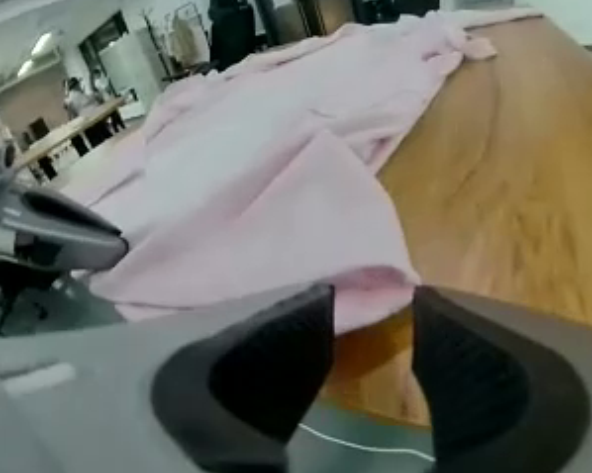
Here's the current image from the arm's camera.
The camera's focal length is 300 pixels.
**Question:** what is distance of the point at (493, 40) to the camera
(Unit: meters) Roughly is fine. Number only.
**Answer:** 0.33

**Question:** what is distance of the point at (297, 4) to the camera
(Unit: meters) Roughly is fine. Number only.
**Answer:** 3.62

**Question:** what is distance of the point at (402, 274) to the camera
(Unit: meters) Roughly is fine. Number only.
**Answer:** 0.14

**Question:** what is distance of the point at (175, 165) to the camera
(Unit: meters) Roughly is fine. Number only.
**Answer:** 0.36

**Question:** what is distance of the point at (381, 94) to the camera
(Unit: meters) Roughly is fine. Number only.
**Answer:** 0.30

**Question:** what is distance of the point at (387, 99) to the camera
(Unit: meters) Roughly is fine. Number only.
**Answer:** 0.27

